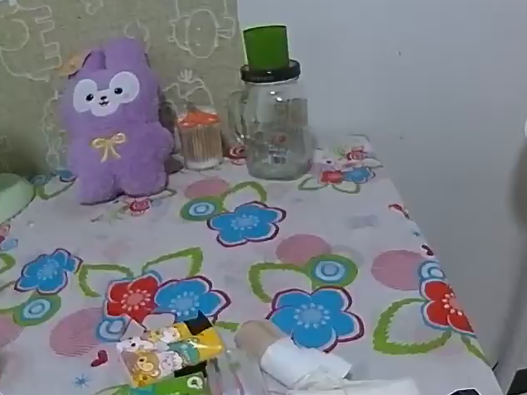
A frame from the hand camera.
Would the NumPy slice img[:, :img.shape[1] // 2] include the purple plush toy? -> Yes
To move the purple plush toy farther from the middle of the picture, which way would it have to go, left or right? -> Left
